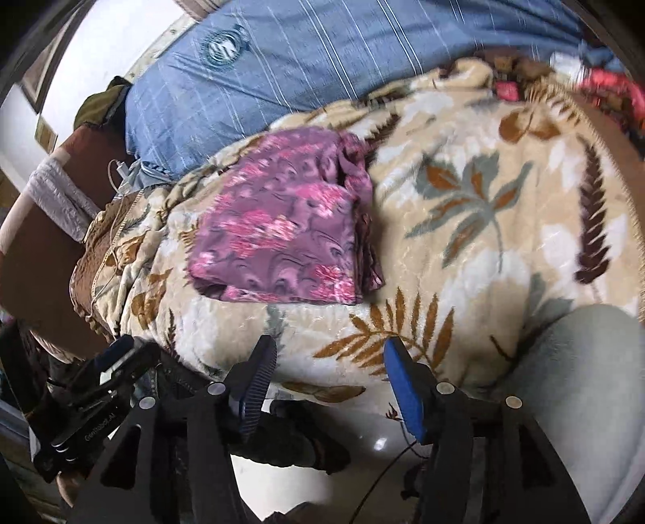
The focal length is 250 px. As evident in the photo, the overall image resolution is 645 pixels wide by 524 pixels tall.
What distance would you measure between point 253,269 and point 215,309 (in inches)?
5.57

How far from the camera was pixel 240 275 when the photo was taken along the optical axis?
0.20 meters

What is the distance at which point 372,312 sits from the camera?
0.732 feet

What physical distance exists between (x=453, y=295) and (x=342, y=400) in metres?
0.26

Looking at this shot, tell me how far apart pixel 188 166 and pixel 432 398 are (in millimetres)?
784

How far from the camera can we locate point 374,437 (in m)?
0.49

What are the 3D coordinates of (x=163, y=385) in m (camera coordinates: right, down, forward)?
(-0.238, 0.159, 0.280)

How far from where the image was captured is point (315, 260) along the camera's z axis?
204 millimetres

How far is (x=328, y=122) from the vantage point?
1.353ft

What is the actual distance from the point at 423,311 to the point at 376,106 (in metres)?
0.40

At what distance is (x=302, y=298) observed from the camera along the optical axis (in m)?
0.20

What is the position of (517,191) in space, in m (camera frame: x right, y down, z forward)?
(0.192, -0.085, 0.185)

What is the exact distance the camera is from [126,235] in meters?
0.49

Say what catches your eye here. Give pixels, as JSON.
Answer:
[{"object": "white towel", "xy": [53, 189]}]

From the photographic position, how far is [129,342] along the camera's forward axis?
195 millimetres

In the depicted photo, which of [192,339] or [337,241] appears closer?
[337,241]

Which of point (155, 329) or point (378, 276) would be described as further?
point (155, 329)

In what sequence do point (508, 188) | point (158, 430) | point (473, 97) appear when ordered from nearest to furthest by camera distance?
1. point (158, 430)
2. point (508, 188)
3. point (473, 97)
